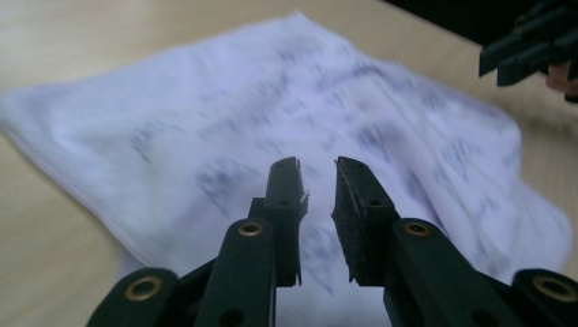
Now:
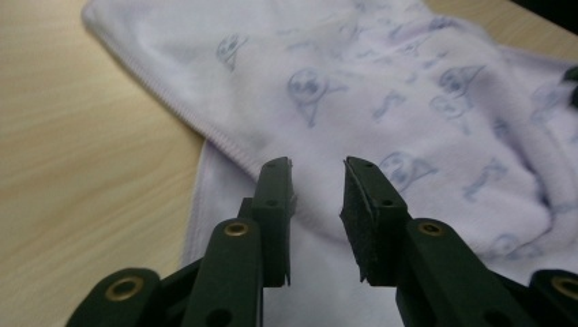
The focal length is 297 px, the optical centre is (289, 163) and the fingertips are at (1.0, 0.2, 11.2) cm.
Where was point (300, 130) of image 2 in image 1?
[215, 220]
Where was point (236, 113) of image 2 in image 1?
[149, 212]
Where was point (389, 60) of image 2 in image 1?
[313, 116]
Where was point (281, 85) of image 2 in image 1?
[199, 169]
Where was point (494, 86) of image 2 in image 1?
[404, 142]
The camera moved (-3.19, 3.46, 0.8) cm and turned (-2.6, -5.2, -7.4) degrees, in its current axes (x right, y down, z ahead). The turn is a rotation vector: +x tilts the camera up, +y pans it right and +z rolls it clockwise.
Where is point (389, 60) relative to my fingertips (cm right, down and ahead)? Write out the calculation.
Match in image 1: (313, 116)
Lens distortion: small
Without the rotation = (313, 116) rotated by (2.6, 5.2, 7.4) degrees = (348, 107)
Disparity in y = 107 - 60 = 47 px
Pixels from centre = 107 - 163 = -56 px
Depth = (focal length * move down - pixels from centre * move ahead) / disparity = (297 * 3.46 - (-56) * 0.8) / 47 = (1027.62 - (-44.8)) / 47 = 1072.42 / 47 = 22.8 cm
Right of the camera = (x - centre x) * depth / focal length = (389 - 289) * 22.8 / 297 = 7.7 cm
Down from the camera = (y - centre y) * depth / focal length = (60 - 163) * 22.8 / 297 = -7.9 cm
From the fingertips = (right, down, depth) - fingertips = (7.7, -7.9, 22.8) - (1.0, 0.2, 11.2) = (6.7, -8.1, 11.6) cm
Between the fingers? no
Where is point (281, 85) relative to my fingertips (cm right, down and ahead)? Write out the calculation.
Match in image 1: (199, 169)
Lens distortion: small
Without the rotation = (199, 169) rotated by (2.6, 5.2, 7.4) degrees = (228, 146)
Disparity in y = 146 - 85 = 61 px
Pixels from centre = 146 - 163 = -17 px
Depth = (focal length * move down - pixels from centre * move ahead) / disparity = (297 * 3.46 - (-17) * 0.8) / 61 = (1027.62 - (-13.6)) / 61 = 1041.22 / 61 = 17.1 cm
Right of the camera = (x - centre x) * depth / focal length = (281 - 289) * 17.1 / 297 = -0.5 cm
Down from the camera = (y - centre y) * depth / focal length = (85 - 163) * 17.1 / 297 = -4.5 cm
From the fingertips = (right, down, depth) - fingertips = (-0.5, -4.5, 17.1) - (1.0, 0.2, 11.2) = (-1.5, -4.7, 5.9) cm
Between the fingers? no
